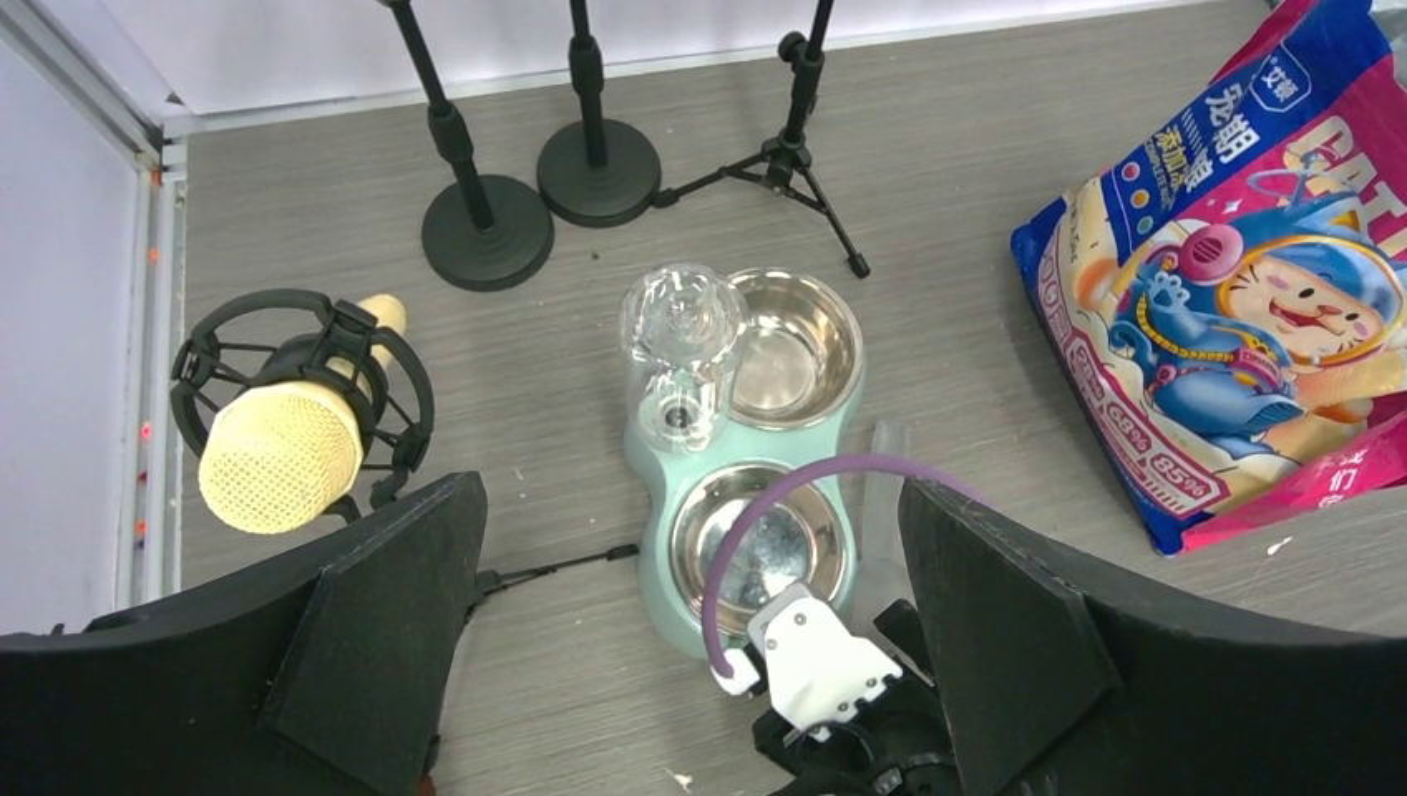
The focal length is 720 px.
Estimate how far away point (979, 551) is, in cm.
10.6
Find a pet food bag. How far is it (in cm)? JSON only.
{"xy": [1213, 264], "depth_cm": 41.7}
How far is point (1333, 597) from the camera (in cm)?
55.5
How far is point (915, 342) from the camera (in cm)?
60.9
